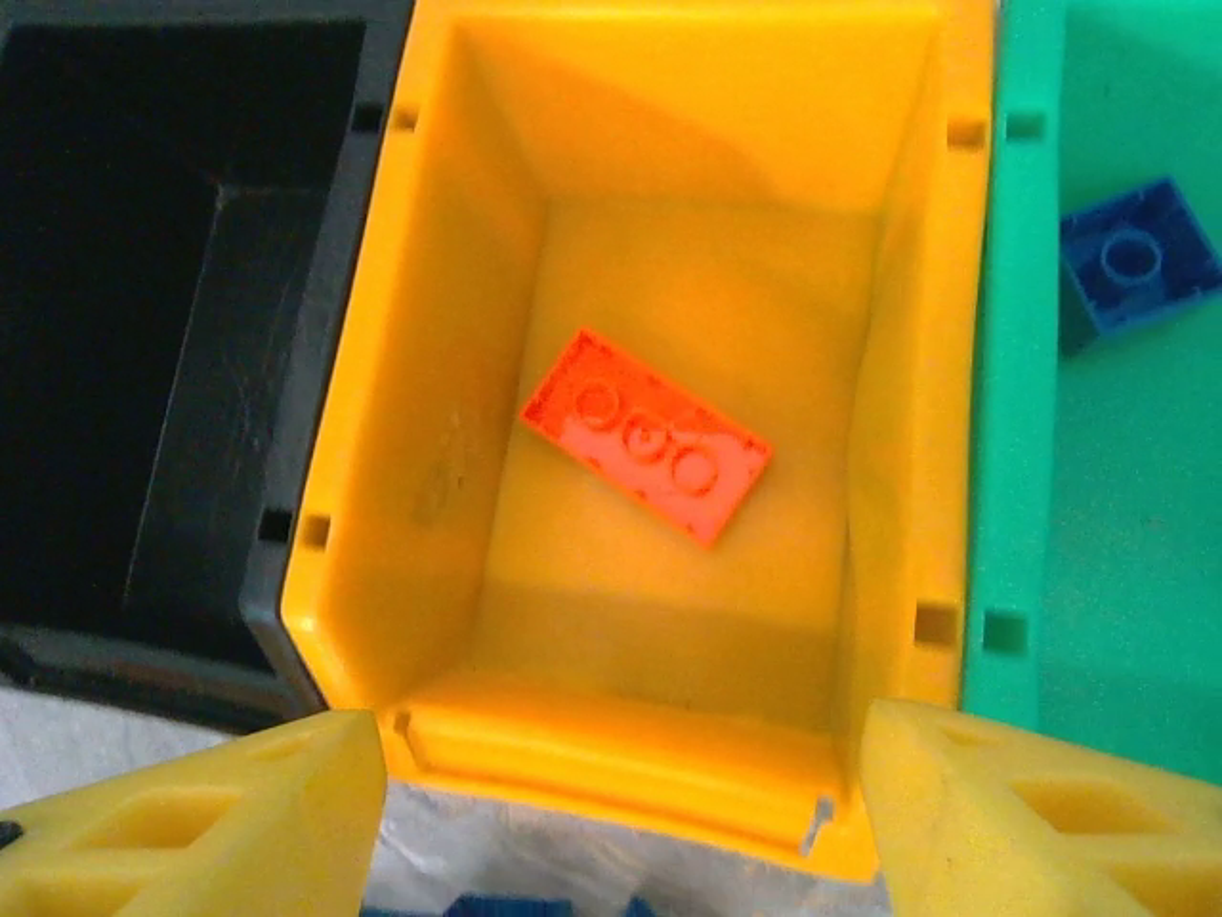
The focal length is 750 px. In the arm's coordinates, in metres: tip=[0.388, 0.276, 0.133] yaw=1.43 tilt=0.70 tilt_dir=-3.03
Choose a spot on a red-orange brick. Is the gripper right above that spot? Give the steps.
Red-orange brick: at (646, 436)
Spot straight below the gripper: (707, 686)
Offset right in the picture ≈ -0.012 m
Offset up in the picture ≈ 0.066 m
Picture right, in the arm's axes = (cos(yaw), sin(yaw)) = (cos(1.43), sin(1.43)) = (0.140, 0.990)
Picture up, in the arm's axes = (-sin(yaw), cos(yaw)) = (-0.990, 0.140)
Move = offset right * picture right + offset up * picture up = -0.012 * (0.140, 0.990) + 0.066 * (-0.990, 0.140) = (-0.067, -0.003) m
Goal = tip + move = (0.388, 0.276) + (-0.067, -0.003) = (0.321, 0.273) m
Length of the move = sqrt((-0.067)^2 + (-0.003)^2) = 0.067 m
Lined up (within 0.02 m)? 0.067 >= 0.02, so no
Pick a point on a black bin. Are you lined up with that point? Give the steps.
Black bin: at (172, 344)
Spot straight below the gripper: (707, 686)
Offset right in the picture ≈ -0.171 m
Offset up in the picture ≈ 0.110 m
Picture right, in the arm's axes = (cos(yaw), sin(yaw)) = (cos(1.43), sin(1.43)) = (0.140, 0.990)
Picture up, in the arm's axes = (-sin(yaw), cos(yaw)) = (-0.990, 0.140)
Move = offset right * picture right + offset up * picture up = -0.171 * (0.140, 0.990) + 0.110 * (-0.990, 0.140) = (-0.133, -0.154) m
Goal = tip + move = (0.388, 0.276) + (-0.133, -0.154) = (0.255, 0.122) m
Length of the move = sqrt((-0.133)^2 + (-0.154)^2) = 0.203 m
Lined up (within 0.02 m)? 0.203 >= 0.02, so no
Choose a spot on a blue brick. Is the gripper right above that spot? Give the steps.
Blue brick: at (1140, 258)
Spot straight below the gripper: (707, 686)
Offset right in the picture ≈ 0.112 m
Offset up in the picture ≈ 0.100 m
Picture right, in the arm's axes = (cos(yaw), sin(yaw)) = (cos(1.43), sin(1.43)) = (0.140, 0.990)
Picture up, in the arm's axes = (-sin(yaw), cos(yaw)) = (-0.990, 0.140)
Move = offset right * picture right + offset up * picture up = 0.112 * (0.140, 0.990) + 0.100 * (-0.990, 0.140) = (-0.083, 0.125) m
Goal = tip + move = (0.388, 0.276) + (-0.083, 0.125) = (0.305, 0.401) m
Length of the move = sqrt((-0.083)^2 + 0.125^2) = 0.150 m
Lined up (within 0.02 m)? 0.150 >= 0.02, so no
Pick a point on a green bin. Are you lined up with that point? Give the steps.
Green bin: at (1127, 574)
Spot straight below the gripper: (707, 686)
Offset right in the picture ≈ 0.105 m
Offset up in the picture ≈ 0.026 m
Picture right, in the arm's axes = (cos(yaw), sin(yaw)) = (cos(1.43), sin(1.43)) = (0.140, 0.990)
Picture up, in the arm's axes = (-sin(yaw), cos(yaw)) = (-0.990, 0.140)
Move = offset right * picture right + offset up * picture up = 0.105 * (0.140, 0.990) + 0.026 * (-0.990, 0.140) = (-0.011, 0.108) m
Goal = tip + move = (0.388, 0.276) + (-0.011, 0.108) = (0.377, 0.384) m
Length of the move = sqrt((-0.011)^2 + 0.108^2) = 0.109 m
Lined up (within 0.02 m)? 0.109 >= 0.02, so no
